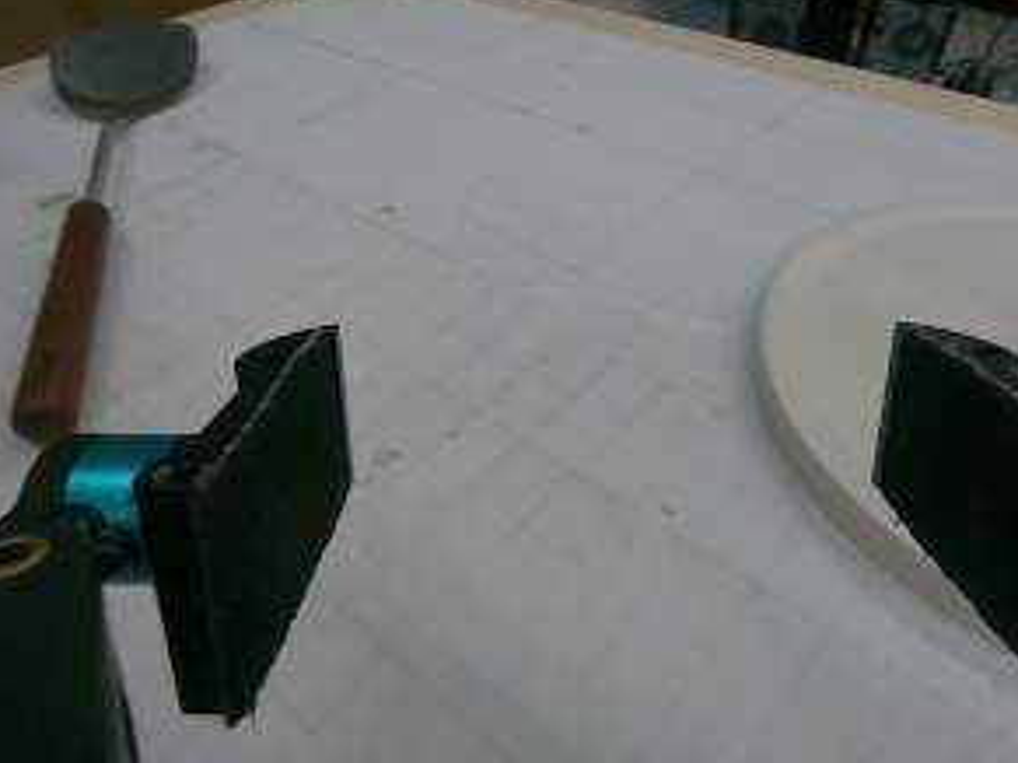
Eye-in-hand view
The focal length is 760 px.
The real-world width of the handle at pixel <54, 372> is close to 0.019 meters.
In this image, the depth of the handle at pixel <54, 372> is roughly 0.238 meters.
